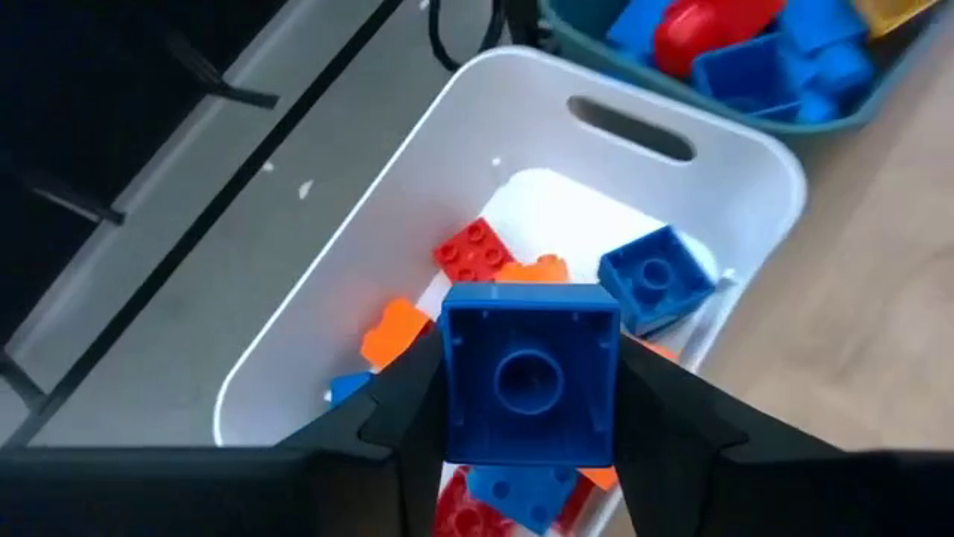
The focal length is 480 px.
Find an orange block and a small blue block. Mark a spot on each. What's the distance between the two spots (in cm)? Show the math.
Orange block: at (406, 322), depth ~ 22.1 cm
Small blue block: at (525, 491), depth ~ 17.5 cm
Offset in the image plane ~ 7.6 cm
Depth offset = 22.1 - 17.5 = 4.6 cm
Total distance = sqrt(offset in the image plane**2 + depth offset**2) = sqrt(7.6**2 + 4.6**2) = 8.9 cm
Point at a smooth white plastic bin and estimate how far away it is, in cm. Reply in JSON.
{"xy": [501, 157], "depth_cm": 25.5}
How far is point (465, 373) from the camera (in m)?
0.092
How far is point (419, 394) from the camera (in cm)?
7.3
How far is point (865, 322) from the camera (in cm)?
20.7
